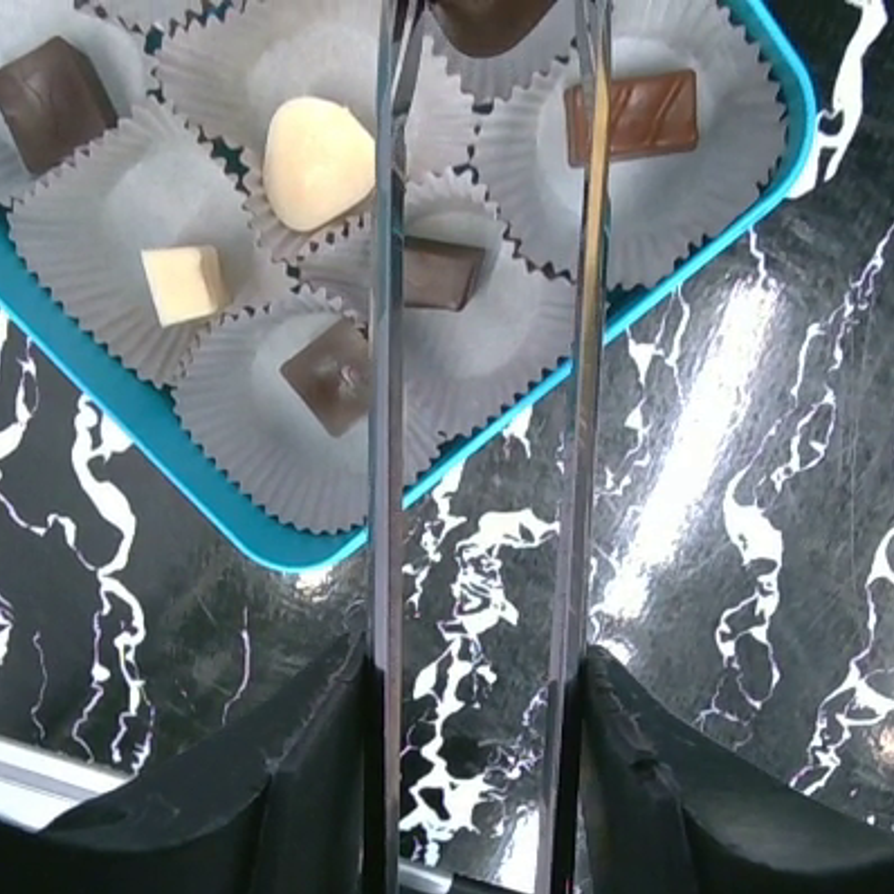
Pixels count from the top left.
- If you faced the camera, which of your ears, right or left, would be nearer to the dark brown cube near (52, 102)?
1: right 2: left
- 1
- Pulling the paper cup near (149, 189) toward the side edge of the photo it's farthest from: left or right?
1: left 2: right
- 2
